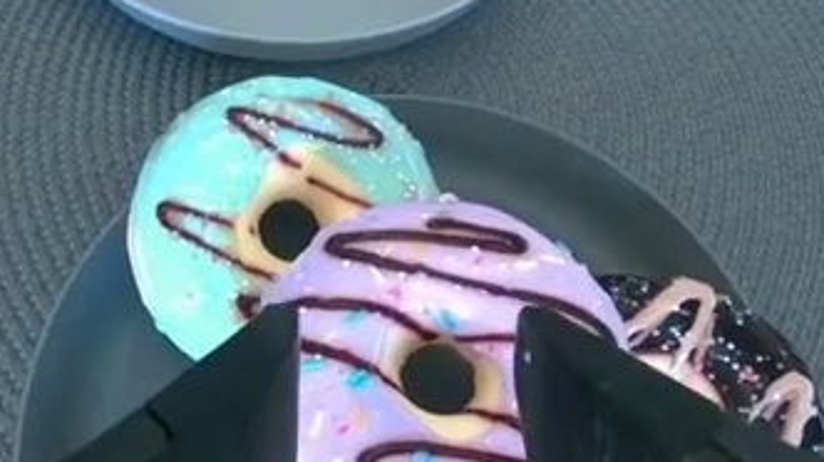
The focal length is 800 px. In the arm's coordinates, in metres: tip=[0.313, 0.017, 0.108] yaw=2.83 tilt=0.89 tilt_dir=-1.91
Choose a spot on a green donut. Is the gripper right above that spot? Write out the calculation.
Green donut: pixel (266, 202)
Where the gripper would land: (388, 455)
Error right in the picture ≈ -0.028 m
Error up in the picture ≈ 0.070 m
Picture right, in the arm's axes = (cos(yaw), sin(yaw)) = (cos(2.83), sin(2.83)) = (-0.952, 0.307)
Picture up, in the arm's axes = (-sin(yaw), cos(yaw)) = (-0.307, -0.952)
Move = error right × picture right + error up × picture up = -0.028 × (-0.952, 0.307) + 0.070 × (-0.307, -0.952) = (0.005, -0.075) m
Goal = tip + move = (0.313, 0.017) + (0.005, -0.075) = (0.318, -0.058) m
Length of the move = √(0.005² + (-0.075)²) = 0.075 m
Lined up (within 0.02 m)? 0.075 ≥ 0.02, so no
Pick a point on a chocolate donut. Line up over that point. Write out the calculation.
Chocolate donut: pixel (725, 361)
Where the gripper would land: (388, 455)
Error right in the picture ≈ 0.083 m
Error up in the picture ≈ 0.029 m
Picture right, in the arm's axes = (cos(yaw), sin(yaw)) = (cos(2.83), sin(2.83)) = (-0.952, 0.307)
Picture up, in the arm's axes = (-sin(yaw), cos(yaw)) = (-0.307, -0.952)
Move = error right × picture right + error up × picture up = 0.083 × (-0.952, 0.307) + 0.029 × (-0.307, -0.952) = (-0.088, -0.002) m
Goal = tip + move = (0.313, 0.017) + (-0.088, -0.002) = (0.225, 0.015) m
Length of the move = √((-0.088)² + (-0.002)²) = 0.088 m
Lined up before the move (within 0.02 m)? 0.088 ≥ 0.02, so no
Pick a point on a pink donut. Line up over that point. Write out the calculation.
Pink donut: pixel (413, 386)
Where the gripper would land: (388, 455)
Error right in the picture ≈ 0.006 m
Error up in the picture ≈ 0.015 m
Picture right, in the arm's axes = (cos(yaw), sin(yaw)) = (cos(2.83), sin(2.83)) = (-0.952, 0.307)
Picture up, in the arm's axes = (-sin(yaw), cos(yaw)) = (-0.307, -0.952)
Move = error right × picture right + error up × picture up = 0.006 × (-0.952, 0.307) + 0.015 × (-0.307, -0.952) = (-0.010, -0.012) m
Goal = tip + move = (0.313, 0.017) + (-0.010, -0.012) = (0.303, 0.005) m
Length of the move = √((-0.010)² + (-0.012)²) = 0.016 m
Lined up before the move (within 0.02 m)? 0.016 < 0.02, so yes
